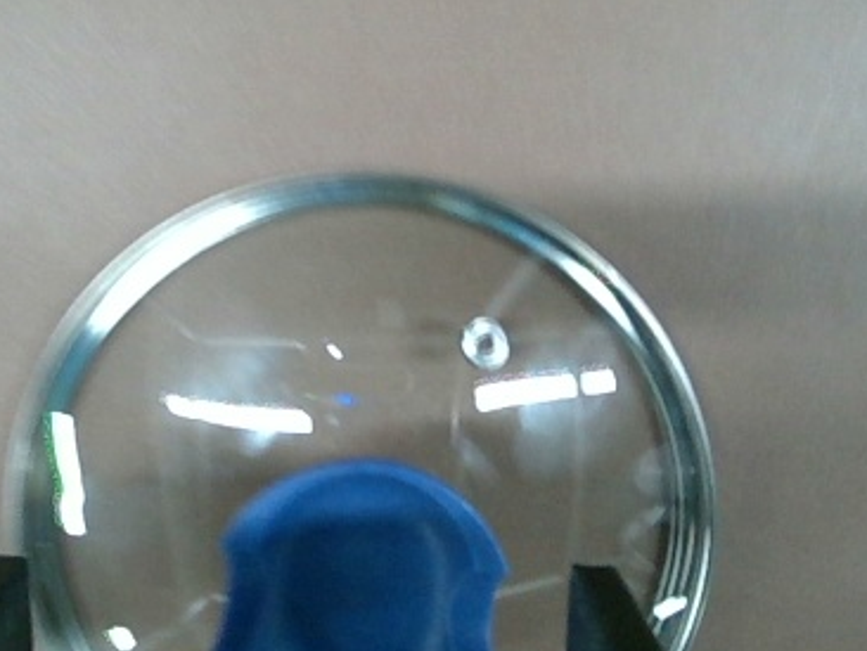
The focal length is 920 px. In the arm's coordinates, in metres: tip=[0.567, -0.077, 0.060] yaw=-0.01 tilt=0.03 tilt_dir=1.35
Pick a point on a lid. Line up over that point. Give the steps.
Lid: pixel (332, 427)
Where the gripper would land: (303, 597)
Error right in the picture ≈ 0.005 m
Error up in the picture ≈ 0.019 m
Picture right, in the arm's axes = (cos(yaw), sin(yaw)) = (cos(-0.01), sin(-0.01)) = (1.000, -0.010)
Picture up, in the arm's axes = (-sin(yaw), cos(yaw)) = (0.010, 1.000)
Move = error right · picture right + error up · picture up = 0.005 · (1.000, -0.010) + 0.019 · (0.010, 1.000) = (0.005, 0.019) m
New position = tip + move = (0.567, -0.077) + (0.005, 0.019) = (0.572, -0.058) m
Length of the move = √(0.005² + 0.019²) = 0.01965 m
Lined up already (within 0.02 m)? 0.01965 < 0.02, so yes
